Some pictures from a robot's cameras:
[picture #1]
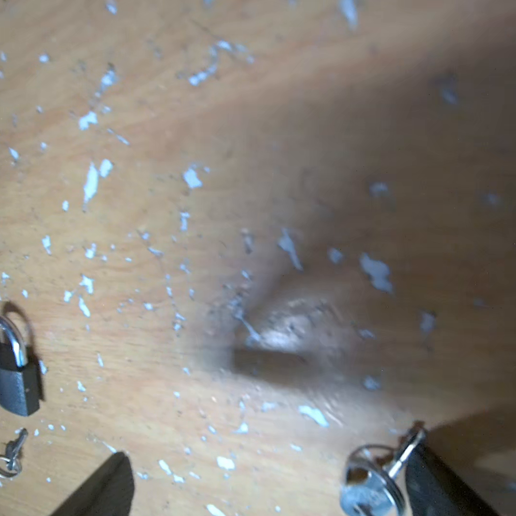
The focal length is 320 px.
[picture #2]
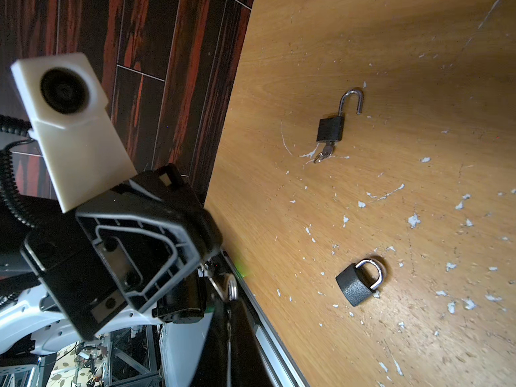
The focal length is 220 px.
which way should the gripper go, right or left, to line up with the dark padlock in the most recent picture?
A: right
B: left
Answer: A
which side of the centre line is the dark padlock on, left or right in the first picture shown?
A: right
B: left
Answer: B
